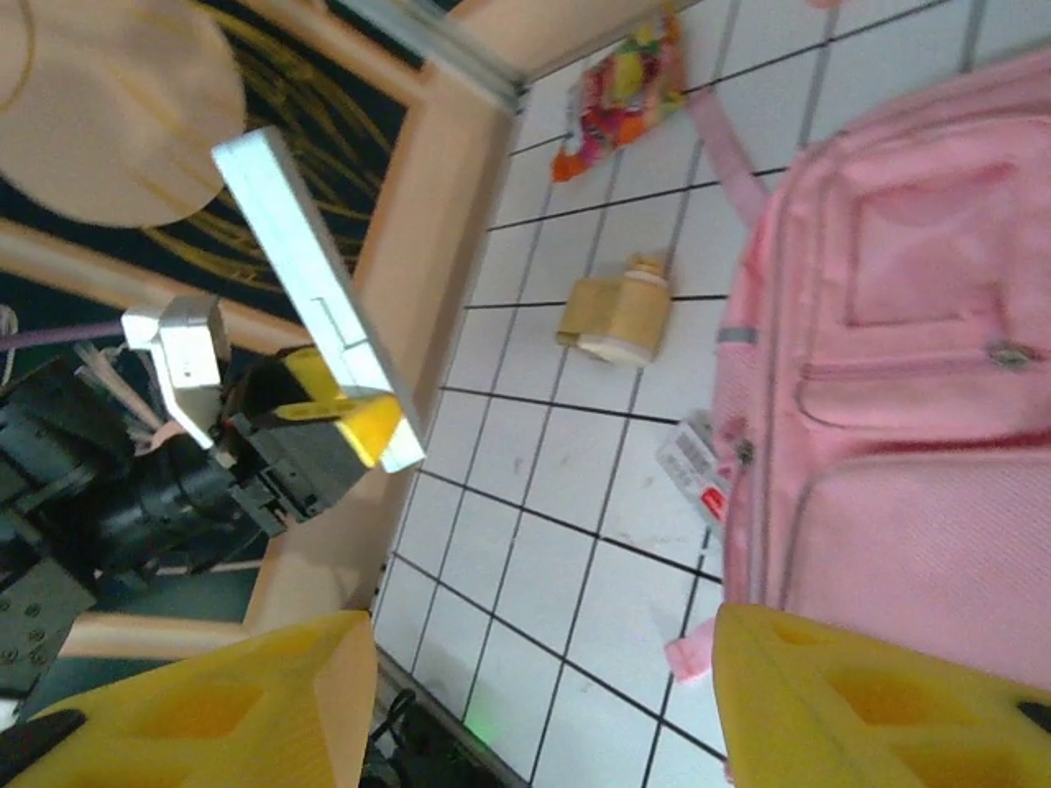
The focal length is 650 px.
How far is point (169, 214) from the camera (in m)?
0.667
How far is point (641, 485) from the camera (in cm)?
49.8
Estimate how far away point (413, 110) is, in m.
0.812
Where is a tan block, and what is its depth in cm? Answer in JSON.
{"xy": [616, 317], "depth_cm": 50.2}
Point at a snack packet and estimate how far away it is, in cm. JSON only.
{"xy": [624, 91], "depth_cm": 60.4}
